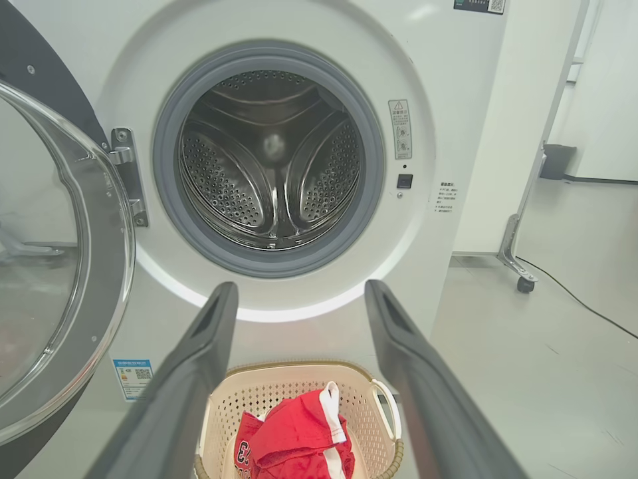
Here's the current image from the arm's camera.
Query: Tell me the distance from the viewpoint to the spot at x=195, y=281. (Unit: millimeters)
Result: 516 mm.
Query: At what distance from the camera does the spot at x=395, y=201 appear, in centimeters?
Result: Estimated at 50.4 cm.
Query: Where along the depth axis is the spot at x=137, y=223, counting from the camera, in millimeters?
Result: Approximately 463 mm.
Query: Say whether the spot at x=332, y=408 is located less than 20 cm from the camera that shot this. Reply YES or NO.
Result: NO
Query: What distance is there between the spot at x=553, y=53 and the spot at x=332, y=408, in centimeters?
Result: Roughly 120.6 cm.
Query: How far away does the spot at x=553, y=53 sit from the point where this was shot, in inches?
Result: That's 40.7 in.
